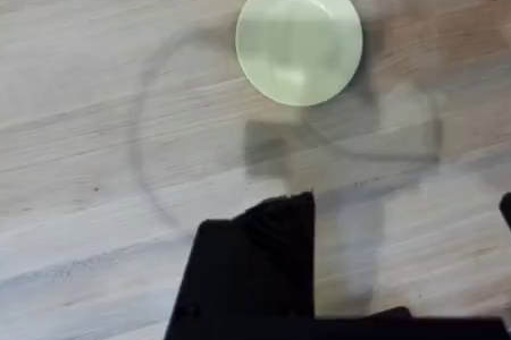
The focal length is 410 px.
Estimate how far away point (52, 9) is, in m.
0.357
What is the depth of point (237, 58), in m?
0.380
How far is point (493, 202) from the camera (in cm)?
43.7
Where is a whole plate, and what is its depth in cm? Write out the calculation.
Location: (298, 40)
Edge pixels: (235, 40), (362, 40)
Size in pixels = 362 - 235 = 127 px
Actual size ~ 11.5 cm
Depth = focal length * actual size / size in pixels = 410 * 11.5 / 127 = 37.1 cm
